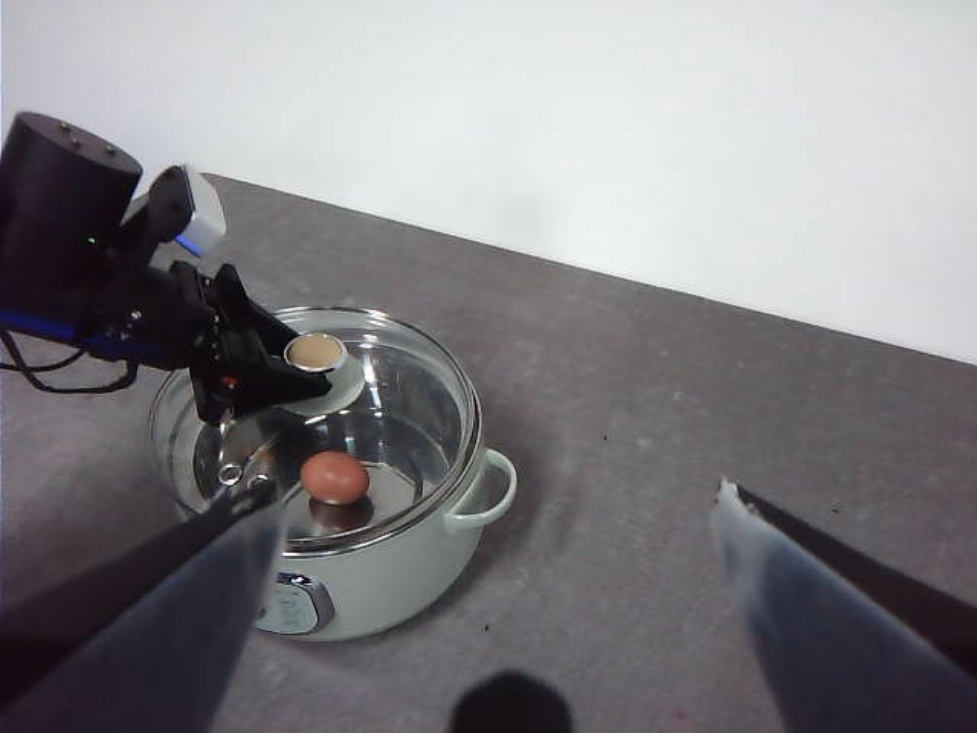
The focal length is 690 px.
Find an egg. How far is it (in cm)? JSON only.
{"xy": [333, 477], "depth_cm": 55.6}
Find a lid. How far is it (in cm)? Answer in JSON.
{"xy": [412, 426], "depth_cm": 62.8}
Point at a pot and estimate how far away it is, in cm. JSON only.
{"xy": [368, 564], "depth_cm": 46.7}
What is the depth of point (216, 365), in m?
0.449
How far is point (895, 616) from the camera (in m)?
0.083
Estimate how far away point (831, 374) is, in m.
0.786
